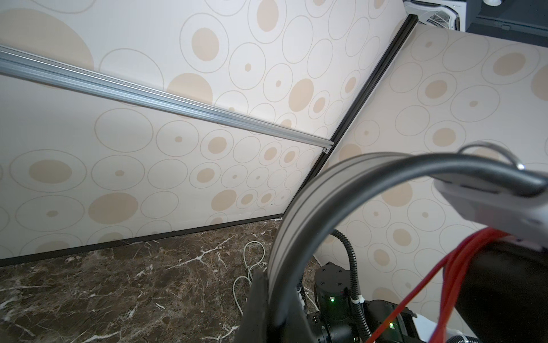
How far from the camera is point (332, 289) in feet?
0.980

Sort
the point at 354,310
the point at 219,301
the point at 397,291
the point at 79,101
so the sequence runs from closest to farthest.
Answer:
the point at 354,310
the point at 79,101
the point at 219,301
the point at 397,291

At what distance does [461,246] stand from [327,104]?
2.254ft

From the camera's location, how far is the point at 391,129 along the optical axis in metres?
0.749

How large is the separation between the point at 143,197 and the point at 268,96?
454 millimetres

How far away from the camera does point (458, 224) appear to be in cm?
60.4

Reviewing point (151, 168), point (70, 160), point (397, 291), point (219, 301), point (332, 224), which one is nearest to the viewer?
point (332, 224)

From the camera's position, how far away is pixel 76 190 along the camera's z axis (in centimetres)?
44.2

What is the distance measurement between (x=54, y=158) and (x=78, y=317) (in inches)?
12.31

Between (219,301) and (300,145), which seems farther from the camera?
(300,145)

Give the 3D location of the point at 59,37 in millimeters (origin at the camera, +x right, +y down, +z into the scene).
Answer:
(-330, -195, 298)

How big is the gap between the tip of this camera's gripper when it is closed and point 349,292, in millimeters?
270

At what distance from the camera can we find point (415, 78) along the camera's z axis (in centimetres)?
70.3

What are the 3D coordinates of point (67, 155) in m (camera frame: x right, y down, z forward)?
(-0.420, -0.032, 0.393)

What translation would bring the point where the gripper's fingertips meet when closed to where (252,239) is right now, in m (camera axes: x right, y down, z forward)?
(-0.077, 0.210, 0.700)

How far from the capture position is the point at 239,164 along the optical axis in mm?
682

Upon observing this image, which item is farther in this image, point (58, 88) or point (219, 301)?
point (219, 301)

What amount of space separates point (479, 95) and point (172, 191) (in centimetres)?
98.0

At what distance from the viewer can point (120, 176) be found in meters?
0.479

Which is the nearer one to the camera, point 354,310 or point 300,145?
point 354,310

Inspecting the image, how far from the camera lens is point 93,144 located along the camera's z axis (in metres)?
0.409

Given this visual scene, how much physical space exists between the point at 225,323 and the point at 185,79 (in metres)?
0.585

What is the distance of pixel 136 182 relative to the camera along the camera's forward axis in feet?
1.682

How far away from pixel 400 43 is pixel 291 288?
0.949 m

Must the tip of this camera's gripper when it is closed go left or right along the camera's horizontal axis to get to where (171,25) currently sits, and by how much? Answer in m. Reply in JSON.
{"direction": "left", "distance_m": 0.187}

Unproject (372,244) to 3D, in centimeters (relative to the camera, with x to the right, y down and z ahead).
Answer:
(41.4, 27.8, 78.2)

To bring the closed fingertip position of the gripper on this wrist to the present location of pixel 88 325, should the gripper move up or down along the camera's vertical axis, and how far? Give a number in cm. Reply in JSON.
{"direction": "down", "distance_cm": 24.8}
